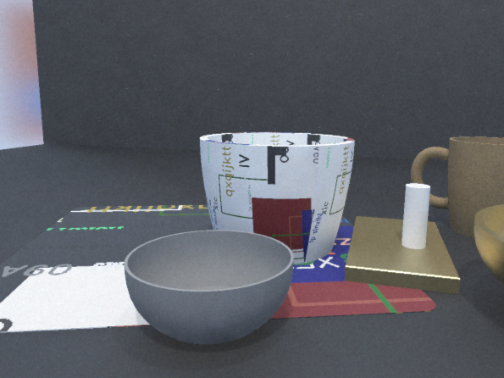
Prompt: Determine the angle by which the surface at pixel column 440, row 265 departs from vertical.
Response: Roughly 90 deg

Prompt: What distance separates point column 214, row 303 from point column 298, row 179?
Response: Roughly 11.0 cm

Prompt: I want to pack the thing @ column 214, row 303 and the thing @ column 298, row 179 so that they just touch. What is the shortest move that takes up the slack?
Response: Roughly 2.5 cm

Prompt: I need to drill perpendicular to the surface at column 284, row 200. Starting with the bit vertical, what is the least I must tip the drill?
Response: Roughly 82 deg

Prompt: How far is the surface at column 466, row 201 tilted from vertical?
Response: Roughly 6 deg

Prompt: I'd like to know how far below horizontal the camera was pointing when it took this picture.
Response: Roughly 12 deg

